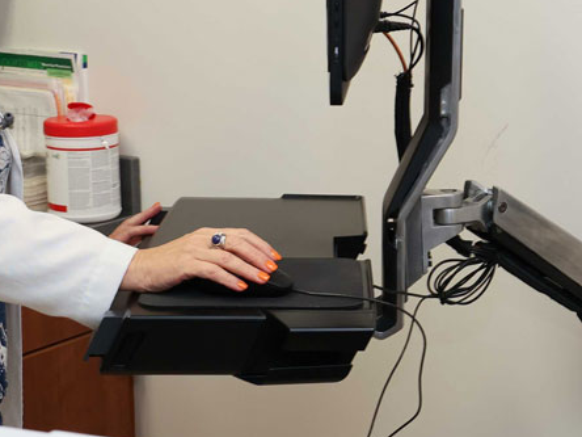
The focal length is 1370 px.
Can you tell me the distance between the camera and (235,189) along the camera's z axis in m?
2.46

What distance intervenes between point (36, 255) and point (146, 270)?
15 centimetres

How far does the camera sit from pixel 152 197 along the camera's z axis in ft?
8.49

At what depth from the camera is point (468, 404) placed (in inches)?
89.0

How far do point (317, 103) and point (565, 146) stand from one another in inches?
18.2

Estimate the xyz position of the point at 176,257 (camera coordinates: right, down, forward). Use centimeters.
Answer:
(-12, 4, 154)

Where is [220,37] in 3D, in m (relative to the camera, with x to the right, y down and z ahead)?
(-0.12, -0.31, 2.41)

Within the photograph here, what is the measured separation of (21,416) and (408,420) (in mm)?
633

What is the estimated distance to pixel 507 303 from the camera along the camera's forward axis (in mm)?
2185

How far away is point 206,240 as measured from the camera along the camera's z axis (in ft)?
5.05

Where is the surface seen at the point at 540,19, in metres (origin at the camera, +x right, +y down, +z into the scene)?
(0.38, -0.30, 2.04)

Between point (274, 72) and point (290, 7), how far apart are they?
0.12 meters

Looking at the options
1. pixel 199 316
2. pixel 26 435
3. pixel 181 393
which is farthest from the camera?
pixel 181 393

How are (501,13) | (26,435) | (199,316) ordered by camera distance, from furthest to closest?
1. (501,13)
2. (199,316)
3. (26,435)

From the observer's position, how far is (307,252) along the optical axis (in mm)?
1638

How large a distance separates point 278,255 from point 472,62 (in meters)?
0.70

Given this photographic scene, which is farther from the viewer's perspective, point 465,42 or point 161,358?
point 465,42

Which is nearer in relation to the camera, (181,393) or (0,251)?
(0,251)

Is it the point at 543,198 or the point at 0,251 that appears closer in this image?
the point at 0,251

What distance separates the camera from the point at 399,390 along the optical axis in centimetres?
234

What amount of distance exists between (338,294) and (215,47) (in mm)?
1040

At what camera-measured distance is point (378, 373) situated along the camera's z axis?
92.9 inches

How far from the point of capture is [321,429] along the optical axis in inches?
97.0
